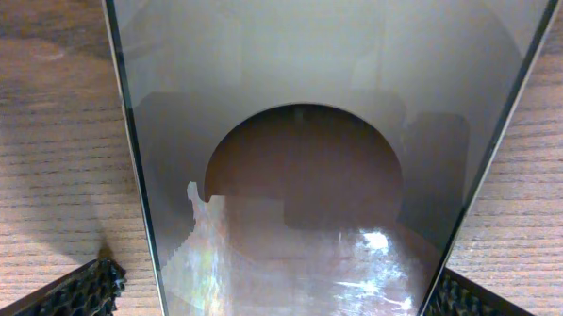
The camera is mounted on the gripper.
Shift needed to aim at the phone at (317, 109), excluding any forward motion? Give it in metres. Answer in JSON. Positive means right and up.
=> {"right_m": 0.010, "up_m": 0.054}
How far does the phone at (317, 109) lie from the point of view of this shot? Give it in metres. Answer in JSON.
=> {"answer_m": 0.069}
